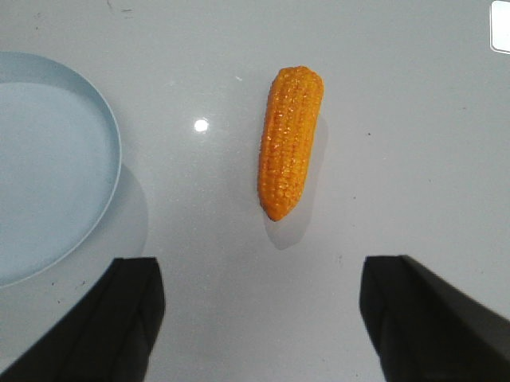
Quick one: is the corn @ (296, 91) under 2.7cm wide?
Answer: no
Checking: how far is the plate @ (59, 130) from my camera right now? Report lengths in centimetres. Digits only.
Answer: 36.1
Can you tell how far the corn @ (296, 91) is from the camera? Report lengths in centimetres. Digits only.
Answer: 32.6
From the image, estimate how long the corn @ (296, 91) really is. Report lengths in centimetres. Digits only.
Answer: 13.5
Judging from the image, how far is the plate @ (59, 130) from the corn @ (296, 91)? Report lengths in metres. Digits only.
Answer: 0.217
